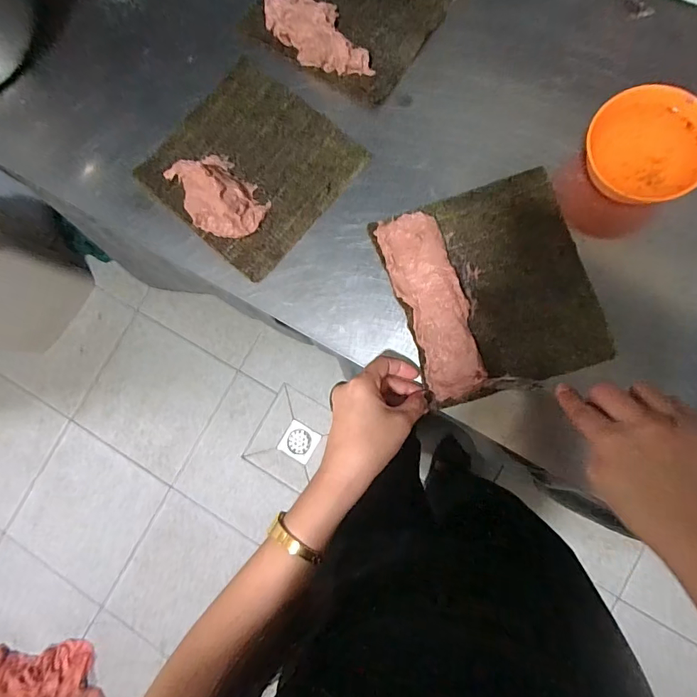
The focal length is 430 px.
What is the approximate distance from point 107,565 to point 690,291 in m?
1.54

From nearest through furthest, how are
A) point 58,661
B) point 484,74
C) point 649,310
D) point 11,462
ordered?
1. point 649,310
2. point 484,74
3. point 58,661
4. point 11,462

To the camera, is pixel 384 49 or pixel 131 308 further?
pixel 131 308

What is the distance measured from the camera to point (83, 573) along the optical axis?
1.31 metres

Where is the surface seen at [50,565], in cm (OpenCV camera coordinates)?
(-89.5, 65.2, 132.8)

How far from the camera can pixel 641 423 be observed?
0.27 m

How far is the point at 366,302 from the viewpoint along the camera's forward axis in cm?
44.4

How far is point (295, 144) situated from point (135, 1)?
26.8 cm

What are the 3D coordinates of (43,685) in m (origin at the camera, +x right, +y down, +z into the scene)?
(-0.850, 0.941, 1.233)

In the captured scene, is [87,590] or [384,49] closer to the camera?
[384,49]

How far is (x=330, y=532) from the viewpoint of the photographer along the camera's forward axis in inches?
12.88

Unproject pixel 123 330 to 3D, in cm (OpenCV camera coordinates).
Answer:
(-69.9, -5.8, 136.5)

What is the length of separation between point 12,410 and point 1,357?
6.84 inches

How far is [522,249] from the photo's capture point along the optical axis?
42.7 centimetres

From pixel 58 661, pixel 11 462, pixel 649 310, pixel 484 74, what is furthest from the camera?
pixel 11 462

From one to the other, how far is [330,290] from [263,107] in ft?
0.74

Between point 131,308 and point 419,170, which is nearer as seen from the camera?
point 419,170

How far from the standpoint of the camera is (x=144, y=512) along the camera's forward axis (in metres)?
1.31

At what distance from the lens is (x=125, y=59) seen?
1.715 ft

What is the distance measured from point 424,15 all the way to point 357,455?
46.6 centimetres

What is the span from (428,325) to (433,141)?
7.81 inches

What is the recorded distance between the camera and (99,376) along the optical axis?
137.9 centimetres

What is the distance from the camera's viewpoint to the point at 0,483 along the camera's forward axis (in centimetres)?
139.3
